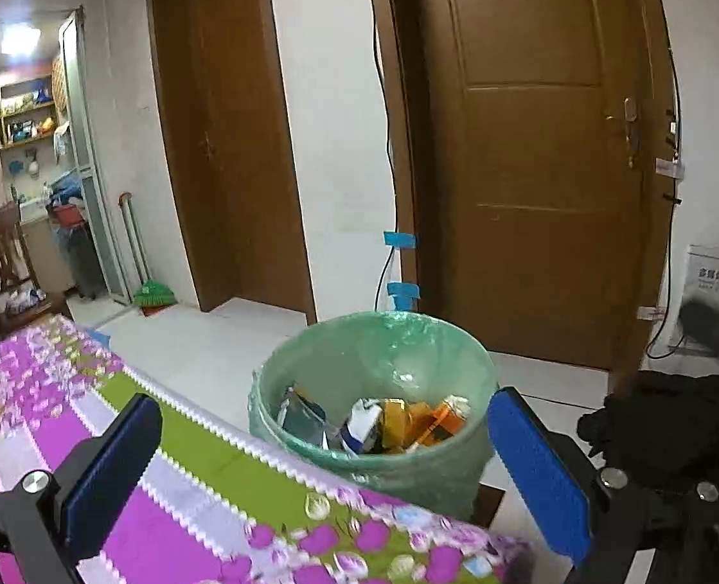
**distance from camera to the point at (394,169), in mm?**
Roughly 1309 mm.

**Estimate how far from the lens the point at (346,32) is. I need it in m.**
It's roughly 1.174 m from the lens.

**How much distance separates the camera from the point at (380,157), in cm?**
Estimated at 132.7 cm.

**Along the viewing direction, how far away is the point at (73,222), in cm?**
It's about 242.1 cm away.

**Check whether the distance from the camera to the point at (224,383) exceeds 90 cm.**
yes

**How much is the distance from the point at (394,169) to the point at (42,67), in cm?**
358.7 cm

